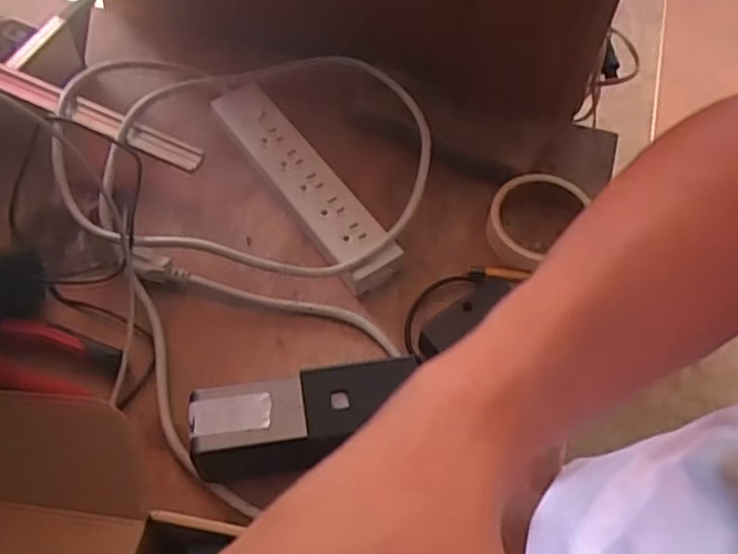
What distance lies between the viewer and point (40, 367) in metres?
0.51

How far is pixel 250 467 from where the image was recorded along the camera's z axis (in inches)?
17.48

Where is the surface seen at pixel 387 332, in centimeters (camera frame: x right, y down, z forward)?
(1.5, 4.5, 54.0)

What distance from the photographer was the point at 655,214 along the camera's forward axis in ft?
0.78

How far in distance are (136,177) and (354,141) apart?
192 mm

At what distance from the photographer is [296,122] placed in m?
0.62

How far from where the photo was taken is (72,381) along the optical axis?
0.50 m

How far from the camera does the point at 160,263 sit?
21.79 inches

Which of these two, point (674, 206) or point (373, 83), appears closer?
point (674, 206)

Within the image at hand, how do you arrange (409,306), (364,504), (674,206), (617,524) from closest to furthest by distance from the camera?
(364,504), (674,206), (617,524), (409,306)

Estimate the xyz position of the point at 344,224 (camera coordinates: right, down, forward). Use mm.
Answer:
(-21, -44, 565)

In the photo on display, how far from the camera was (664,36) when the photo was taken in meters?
2.00

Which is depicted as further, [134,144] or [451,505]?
[134,144]

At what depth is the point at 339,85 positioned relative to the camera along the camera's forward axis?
0.63 meters

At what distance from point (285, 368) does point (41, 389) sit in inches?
7.04

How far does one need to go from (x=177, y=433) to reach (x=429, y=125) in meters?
0.34

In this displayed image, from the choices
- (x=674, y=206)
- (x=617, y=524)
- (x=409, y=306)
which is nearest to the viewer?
(x=674, y=206)

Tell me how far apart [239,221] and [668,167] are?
0.40m

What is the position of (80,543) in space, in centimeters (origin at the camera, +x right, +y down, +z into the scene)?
(-18.1, 16.7, 42.4)

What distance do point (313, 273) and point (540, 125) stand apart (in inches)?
11.26

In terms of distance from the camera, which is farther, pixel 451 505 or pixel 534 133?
pixel 534 133

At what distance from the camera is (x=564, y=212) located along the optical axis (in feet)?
1.95

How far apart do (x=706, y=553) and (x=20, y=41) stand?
67.8 centimetres
